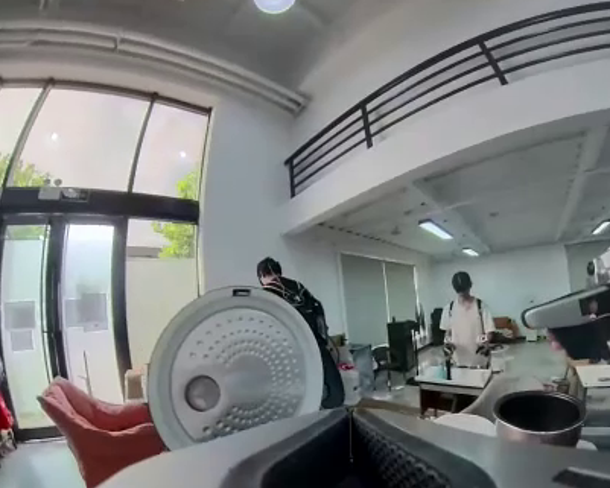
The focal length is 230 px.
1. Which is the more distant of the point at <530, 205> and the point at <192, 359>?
The point at <530, 205>
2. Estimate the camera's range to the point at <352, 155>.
Approx. 2.97 m
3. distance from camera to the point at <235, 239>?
Approx. 3.22 m
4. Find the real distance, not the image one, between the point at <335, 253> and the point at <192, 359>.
Approx. 4.09 m
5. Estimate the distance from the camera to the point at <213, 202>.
Approx. 3.18 m
